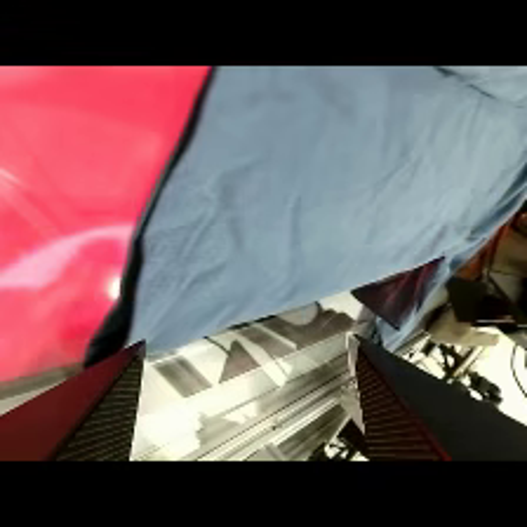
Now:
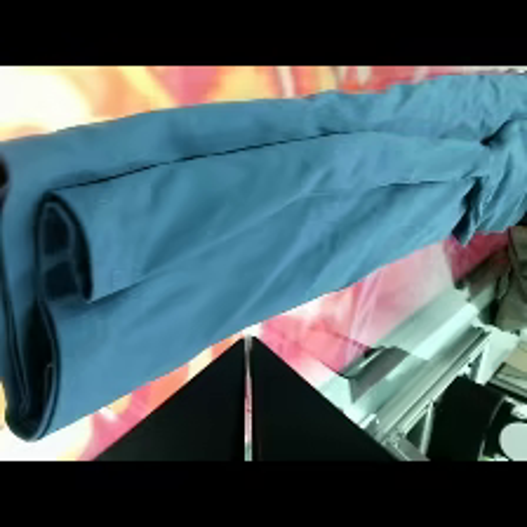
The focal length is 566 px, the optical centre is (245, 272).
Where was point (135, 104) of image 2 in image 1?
out of view
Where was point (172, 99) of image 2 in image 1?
out of view
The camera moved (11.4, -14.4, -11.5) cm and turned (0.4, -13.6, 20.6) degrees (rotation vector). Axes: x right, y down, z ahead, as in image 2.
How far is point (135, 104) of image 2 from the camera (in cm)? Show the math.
In image 1: out of view, so can't triangulate
Depth by eye: about 27.1 cm
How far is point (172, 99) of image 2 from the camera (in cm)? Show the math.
In image 1: out of view, so can't triangulate
Depth by eye: about 28.8 cm
